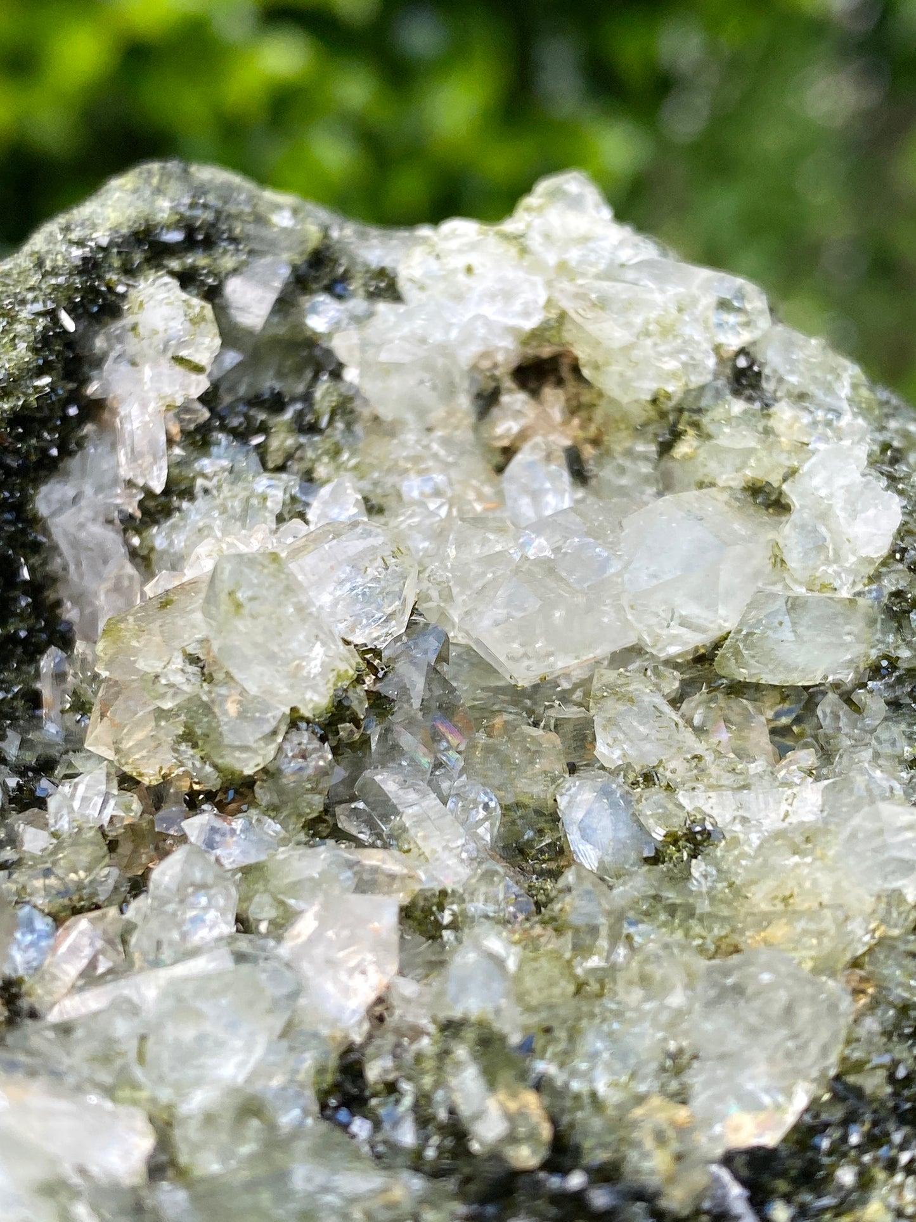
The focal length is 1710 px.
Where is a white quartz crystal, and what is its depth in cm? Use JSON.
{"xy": [154, 370], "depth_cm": 9.9}
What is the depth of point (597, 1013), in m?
0.08
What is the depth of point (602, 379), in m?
0.10
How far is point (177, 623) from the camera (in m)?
0.09
